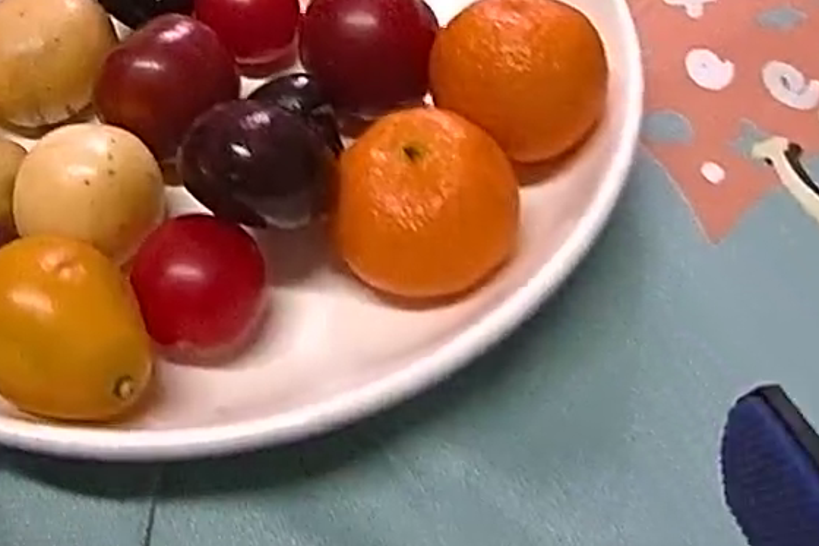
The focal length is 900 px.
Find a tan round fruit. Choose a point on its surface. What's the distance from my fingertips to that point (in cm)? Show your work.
Where the fingertips would meet: at (360, 390), depth ≈ 12.9 cm
Tan round fruit: at (91, 180), depth ≈ 20.4 cm
Forward = object depth − fingertip depth = 20.4 − 12.9 = 7.5 cm
Right of the fingertips ≈ -6.2 cm
Down from the fingertips ≈ -2.8 cm
Distance = √(forward² + right² + down²) = √(7.5² + (-6.2)² + (-2.8)²) = 10.1 cm
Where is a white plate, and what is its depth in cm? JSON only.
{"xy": [335, 352], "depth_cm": 20.5}
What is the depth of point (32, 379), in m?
0.169
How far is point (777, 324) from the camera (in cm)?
21.2
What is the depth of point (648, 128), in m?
0.260
